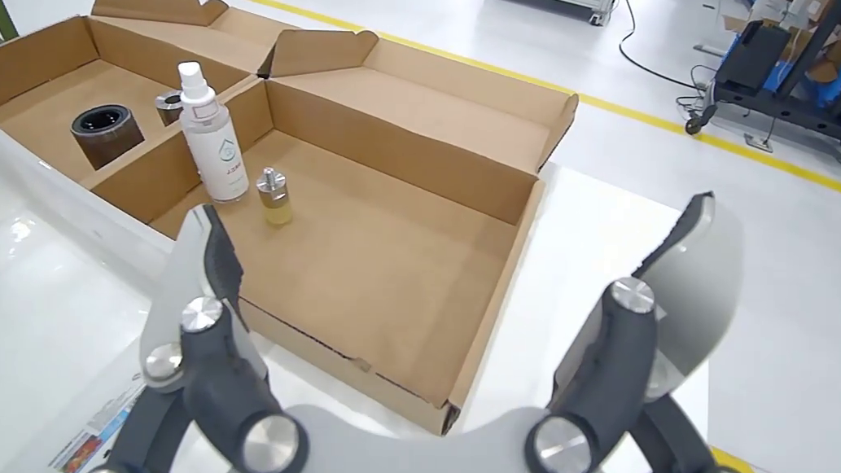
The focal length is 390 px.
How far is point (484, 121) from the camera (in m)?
0.514
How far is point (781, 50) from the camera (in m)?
1.559
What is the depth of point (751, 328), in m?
1.014
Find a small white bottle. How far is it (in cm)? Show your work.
Position in the image: (207, 122)
Endpoints: (186, 139), (232, 123)
Apparent size = √((232 - 186)² + (139 - 123)²) = 49 px
Actual size ≈ 4.1 cm
Distance from the camera = focal length × actual size / apparent size = 390 × 4.1 / 49 = 32.6 cm
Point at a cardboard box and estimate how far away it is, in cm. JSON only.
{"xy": [33, 83], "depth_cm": 48.6}
